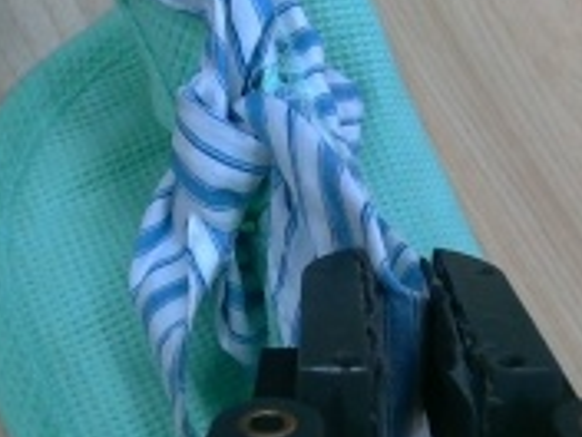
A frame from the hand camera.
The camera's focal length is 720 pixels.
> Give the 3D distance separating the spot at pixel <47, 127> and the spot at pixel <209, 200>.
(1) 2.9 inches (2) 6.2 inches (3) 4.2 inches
3
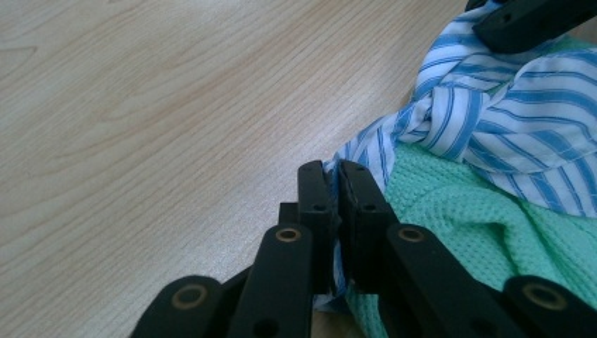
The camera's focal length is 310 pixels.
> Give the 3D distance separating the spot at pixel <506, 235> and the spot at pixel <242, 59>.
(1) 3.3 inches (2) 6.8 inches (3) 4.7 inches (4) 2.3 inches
3
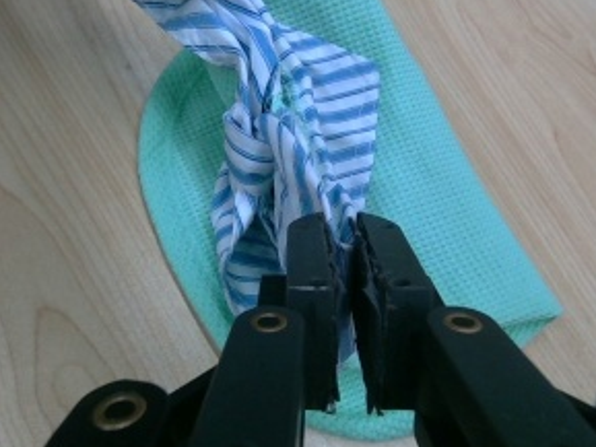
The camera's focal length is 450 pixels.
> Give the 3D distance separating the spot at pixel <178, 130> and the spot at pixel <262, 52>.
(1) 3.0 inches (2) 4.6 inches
1
